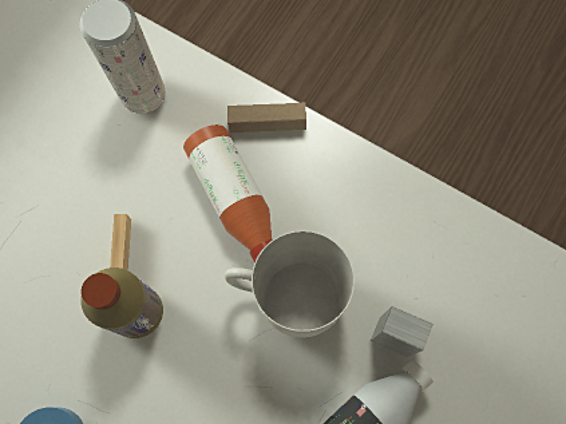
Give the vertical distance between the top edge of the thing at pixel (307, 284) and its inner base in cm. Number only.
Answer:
9.9
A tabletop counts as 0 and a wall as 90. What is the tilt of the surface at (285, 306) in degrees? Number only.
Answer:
0
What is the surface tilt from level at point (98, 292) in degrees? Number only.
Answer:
0
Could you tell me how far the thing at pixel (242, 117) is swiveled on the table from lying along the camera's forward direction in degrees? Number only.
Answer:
89
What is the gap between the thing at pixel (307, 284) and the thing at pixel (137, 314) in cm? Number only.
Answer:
7.4
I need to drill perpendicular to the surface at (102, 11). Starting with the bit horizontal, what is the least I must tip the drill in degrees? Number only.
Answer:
90
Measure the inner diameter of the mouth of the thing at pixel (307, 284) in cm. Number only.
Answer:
9.0
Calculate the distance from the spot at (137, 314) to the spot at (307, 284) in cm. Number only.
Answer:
18.1
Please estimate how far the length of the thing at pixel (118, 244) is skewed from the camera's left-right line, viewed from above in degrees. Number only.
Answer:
90
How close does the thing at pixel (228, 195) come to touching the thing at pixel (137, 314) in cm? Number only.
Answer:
9.7
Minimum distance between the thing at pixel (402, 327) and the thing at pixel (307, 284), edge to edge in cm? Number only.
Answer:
3.8
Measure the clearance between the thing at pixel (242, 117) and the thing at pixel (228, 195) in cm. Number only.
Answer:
0.9
